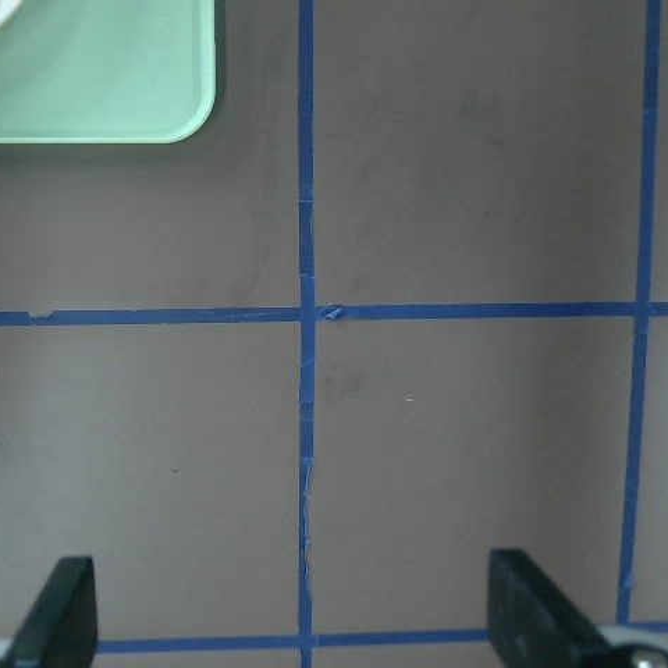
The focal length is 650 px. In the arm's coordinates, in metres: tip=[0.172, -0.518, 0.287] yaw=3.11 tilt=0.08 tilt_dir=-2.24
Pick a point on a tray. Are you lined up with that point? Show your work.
Tray: at (77, 70)
Spot straight below the gripper: (242, 401)
Offset right in the image ≈ -0.103 m
Offset up in the image ≈ 0.221 m
Image right, in the arm's axes = (cos(yaw), sin(yaw)) = (cos(3.11), sin(3.11)) = (-1.000, 0.032)
Image up, in the arm's axes = (-sin(yaw), cos(yaw)) = (-0.032, -1.000)
Move = offset right × image right + offset up × image up = -0.103 × (-1.000, 0.032) + 0.221 × (-0.032, -1.000) = (0.096, -0.224) m
New position = tip + move = (0.172, -0.518) + (0.096, -0.224) = (0.268, -0.742) m
Distance to move = √(0.096² + (-0.224)²) = 0.244 m
Lined up (within 0.02 m)? 0.244 ≥ 0.02, so no
